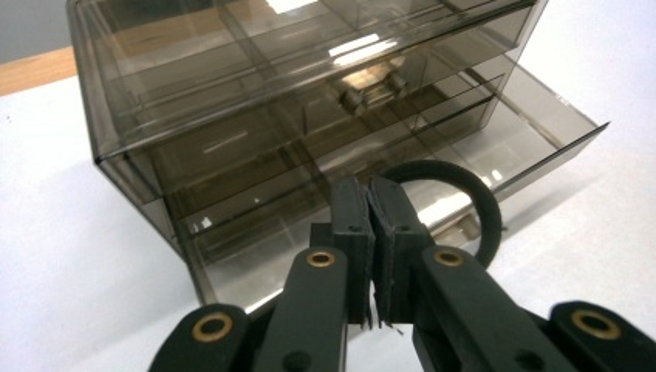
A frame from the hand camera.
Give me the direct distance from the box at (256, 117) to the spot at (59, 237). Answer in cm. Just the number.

17.2

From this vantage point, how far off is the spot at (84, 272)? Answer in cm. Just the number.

20.1

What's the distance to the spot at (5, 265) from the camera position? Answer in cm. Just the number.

20.4

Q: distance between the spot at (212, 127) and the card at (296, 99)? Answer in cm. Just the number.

no card in this image

